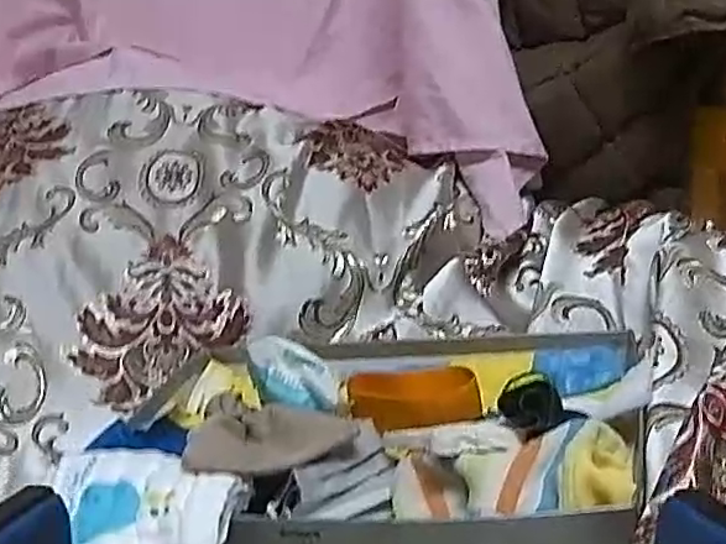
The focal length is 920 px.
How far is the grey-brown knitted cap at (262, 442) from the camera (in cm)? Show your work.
Physical size ≈ 9.8 cm
Opposite edges: (188, 439), (342, 446)
Size in pixels = sqrt((342 - 188)^2 + (446 - 439)^2) = 154 px
Distance = focal length * physical size / size in pixels = 920 * 9.8 / 154 = 58.5 cm
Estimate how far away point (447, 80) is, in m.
0.944
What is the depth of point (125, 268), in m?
0.810
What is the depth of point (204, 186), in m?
0.864
